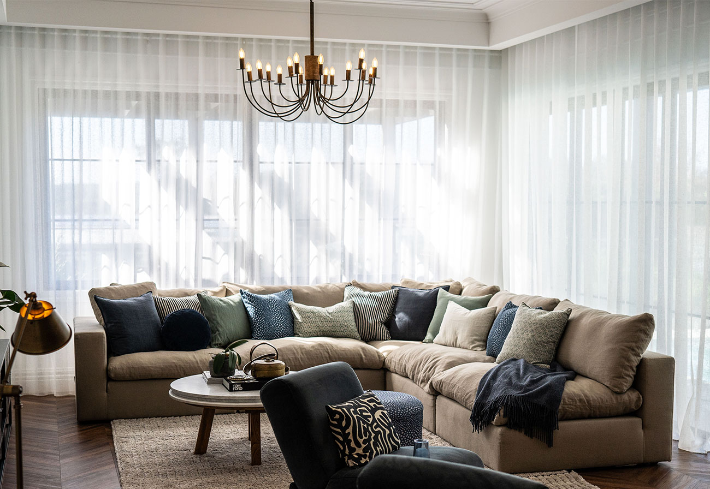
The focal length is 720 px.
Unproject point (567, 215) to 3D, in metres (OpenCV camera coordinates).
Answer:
(1.65, -0.22, 5.55)

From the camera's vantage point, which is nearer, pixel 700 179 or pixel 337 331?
pixel 700 179

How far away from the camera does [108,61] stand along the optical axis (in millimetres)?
5652

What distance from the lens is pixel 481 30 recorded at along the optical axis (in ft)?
20.2

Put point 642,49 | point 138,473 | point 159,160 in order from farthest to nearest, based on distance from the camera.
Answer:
point 159,160
point 642,49
point 138,473

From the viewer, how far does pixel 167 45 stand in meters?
5.78

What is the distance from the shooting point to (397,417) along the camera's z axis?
3.60 m

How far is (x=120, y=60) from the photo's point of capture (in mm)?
5660

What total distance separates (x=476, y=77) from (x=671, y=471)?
379 centimetres

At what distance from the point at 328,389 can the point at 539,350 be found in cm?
184

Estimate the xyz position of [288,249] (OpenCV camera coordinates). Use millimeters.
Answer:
(-570, 40, 6105)

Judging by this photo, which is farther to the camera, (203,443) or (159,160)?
(159,160)

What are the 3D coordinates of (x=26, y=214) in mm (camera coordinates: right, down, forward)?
(-2536, -230, 5535)

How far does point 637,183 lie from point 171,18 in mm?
3652

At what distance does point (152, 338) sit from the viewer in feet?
16.4

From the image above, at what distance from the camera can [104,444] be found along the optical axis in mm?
4277

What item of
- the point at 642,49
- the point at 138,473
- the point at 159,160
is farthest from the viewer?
the point at 159,160

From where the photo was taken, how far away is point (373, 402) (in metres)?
2.98

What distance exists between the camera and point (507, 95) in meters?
6.41

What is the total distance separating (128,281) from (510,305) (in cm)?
300

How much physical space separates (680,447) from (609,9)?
2.86m

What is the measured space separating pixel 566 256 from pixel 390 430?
312cm
